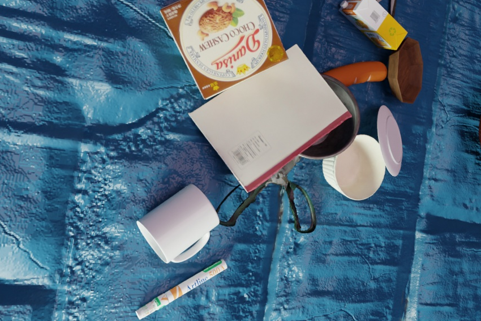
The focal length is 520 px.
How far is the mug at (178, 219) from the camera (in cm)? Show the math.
Edges: (151, 247), (212, 205)
True size: about 10.9 cm
Size in the image = sqrt((212 - 151)^2 + (247 - 205)^2) = 74 px
Depth = focal length * true size / size in the image = 520 * 10.9 / 74 = 76.6 cm
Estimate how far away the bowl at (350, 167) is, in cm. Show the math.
Edges: (327, 182), (379, 144)
True size: about 11.6 cm
Size in the image = sqrt((379 - 327)^2 + (182 - 144)^2) = 64 px
Depth = focal length * true size / size in the image = 520 * 11.6 / 64 = 94.2 cm
